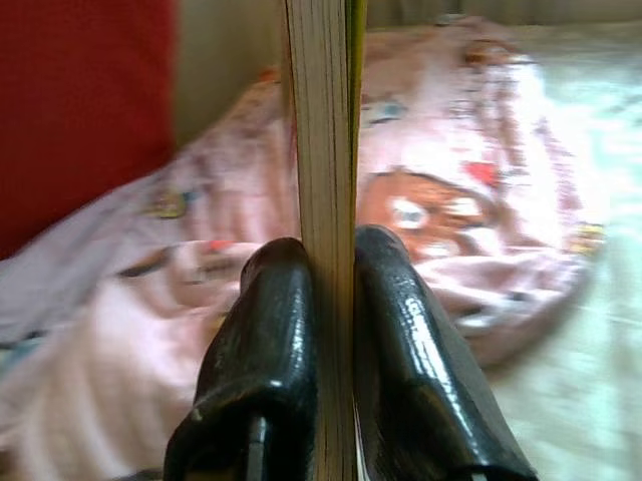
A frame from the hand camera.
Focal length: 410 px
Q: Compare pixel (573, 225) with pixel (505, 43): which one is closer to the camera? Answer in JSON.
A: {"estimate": "pixel (573, 225)"}
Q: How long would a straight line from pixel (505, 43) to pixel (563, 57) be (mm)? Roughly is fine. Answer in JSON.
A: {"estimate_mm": 165}
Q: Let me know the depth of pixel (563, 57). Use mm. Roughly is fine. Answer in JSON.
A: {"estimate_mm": 952}
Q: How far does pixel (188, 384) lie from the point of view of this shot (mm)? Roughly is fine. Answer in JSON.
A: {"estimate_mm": 351}
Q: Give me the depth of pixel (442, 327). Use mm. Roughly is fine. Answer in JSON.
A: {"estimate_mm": 63}
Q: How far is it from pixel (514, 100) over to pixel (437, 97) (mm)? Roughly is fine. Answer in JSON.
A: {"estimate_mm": 149}
